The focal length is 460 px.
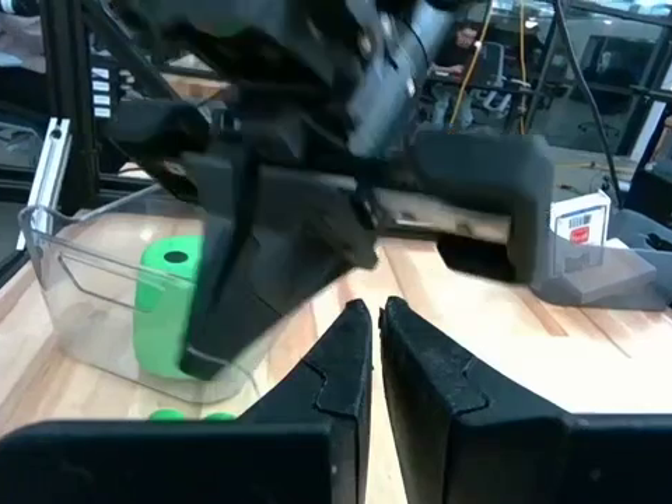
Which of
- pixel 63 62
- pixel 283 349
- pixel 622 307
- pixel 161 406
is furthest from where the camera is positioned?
pixel 622 307

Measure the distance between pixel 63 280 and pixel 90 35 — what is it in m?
0.31

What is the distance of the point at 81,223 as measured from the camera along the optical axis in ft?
1.10

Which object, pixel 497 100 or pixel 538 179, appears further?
pixel 497 100

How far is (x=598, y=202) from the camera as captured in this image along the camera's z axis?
1.612 ft

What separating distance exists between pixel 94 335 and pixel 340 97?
0.27 m

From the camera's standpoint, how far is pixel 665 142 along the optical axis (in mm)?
3346

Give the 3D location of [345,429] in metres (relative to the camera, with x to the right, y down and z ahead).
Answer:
(0.001, 0.020, 0.051)

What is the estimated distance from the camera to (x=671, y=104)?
3.43m

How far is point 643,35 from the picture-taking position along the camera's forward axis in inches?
168.84

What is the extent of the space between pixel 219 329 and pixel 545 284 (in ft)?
1.51

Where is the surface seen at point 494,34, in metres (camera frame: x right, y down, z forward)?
(1.363, -1.866, 3.858)

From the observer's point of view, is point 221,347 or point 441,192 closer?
point 441,192

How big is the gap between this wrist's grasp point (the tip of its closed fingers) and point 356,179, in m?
0.06

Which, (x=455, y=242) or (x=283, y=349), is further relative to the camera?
(x=283, y=349)

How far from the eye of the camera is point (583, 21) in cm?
430.1

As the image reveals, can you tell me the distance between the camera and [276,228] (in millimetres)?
159

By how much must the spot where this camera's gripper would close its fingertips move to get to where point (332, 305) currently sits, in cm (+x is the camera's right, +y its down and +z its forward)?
(-1.5, 3.5, 34.2)

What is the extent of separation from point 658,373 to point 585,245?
5.66 inches

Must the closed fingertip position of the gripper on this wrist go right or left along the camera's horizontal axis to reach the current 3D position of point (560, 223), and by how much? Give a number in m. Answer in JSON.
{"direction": "right", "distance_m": 0.236}

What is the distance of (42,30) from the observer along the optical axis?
0.47 metres

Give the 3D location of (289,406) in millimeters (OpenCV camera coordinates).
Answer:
(-6, 20, 61)

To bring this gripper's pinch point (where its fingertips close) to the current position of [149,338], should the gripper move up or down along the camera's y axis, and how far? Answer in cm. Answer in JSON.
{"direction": "down", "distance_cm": 4.0}

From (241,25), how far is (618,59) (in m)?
5.43

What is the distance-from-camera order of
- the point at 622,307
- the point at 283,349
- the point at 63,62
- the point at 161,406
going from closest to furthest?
1. the point at 161,406
2. the point at 283,349
3. the point at 63,62
4. the point at 622,307

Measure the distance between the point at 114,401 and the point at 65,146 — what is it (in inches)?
12.73

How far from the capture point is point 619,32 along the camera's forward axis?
4.30 meters
